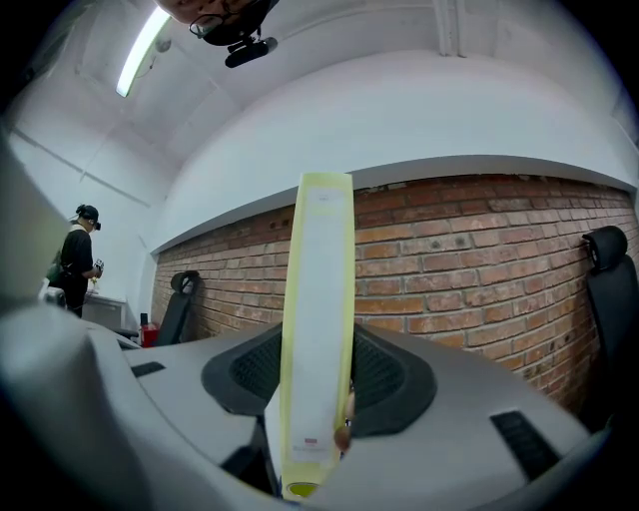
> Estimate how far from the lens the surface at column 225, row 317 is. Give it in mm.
668 mm
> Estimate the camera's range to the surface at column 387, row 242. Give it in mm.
468 mm
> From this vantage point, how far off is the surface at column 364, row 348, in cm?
6.9 cm
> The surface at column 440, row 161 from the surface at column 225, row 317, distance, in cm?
109.8 cm
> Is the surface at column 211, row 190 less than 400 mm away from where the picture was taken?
no
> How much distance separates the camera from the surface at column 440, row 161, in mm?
343 mm
